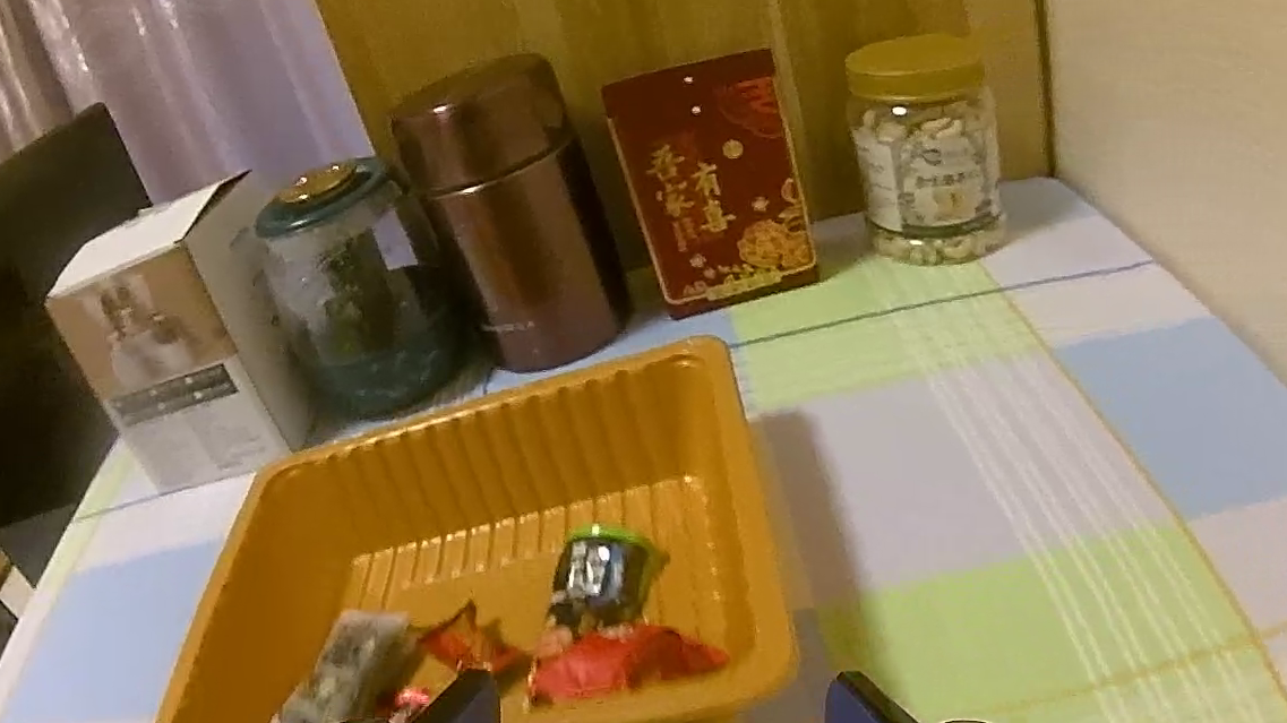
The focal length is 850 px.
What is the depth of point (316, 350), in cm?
52.7
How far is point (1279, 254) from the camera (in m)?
0.354
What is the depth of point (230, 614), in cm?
37.1
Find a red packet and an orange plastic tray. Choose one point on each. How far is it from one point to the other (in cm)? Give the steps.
Red packet: at (698, 134), depth ~ 48.1 cm
Orange plastic tray: at (453, 506), depth ~ 44.9 cm
Gap in the image plane ~ 26.1 cm
Depth gap = 48.1 - 44.9 = 3.2 cm
Straight-line distance = sqrt(gap in the image plane**2 + depth gap**2) = sqrt(26.1**2 + 3.2**2) = 26.3 cm
